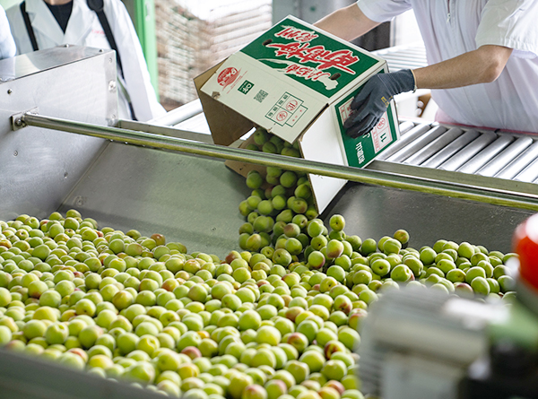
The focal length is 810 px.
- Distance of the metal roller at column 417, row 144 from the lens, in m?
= 2.0
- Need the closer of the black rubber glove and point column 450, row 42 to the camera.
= black rubber glove
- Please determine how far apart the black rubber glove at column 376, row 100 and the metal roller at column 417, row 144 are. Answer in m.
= 0.3
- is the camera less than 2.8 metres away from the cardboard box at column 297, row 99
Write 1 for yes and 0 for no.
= 1
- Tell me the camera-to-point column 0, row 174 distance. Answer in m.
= 1.8
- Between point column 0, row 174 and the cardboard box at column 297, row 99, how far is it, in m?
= 0.7
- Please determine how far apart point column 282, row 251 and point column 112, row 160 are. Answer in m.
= 0.6
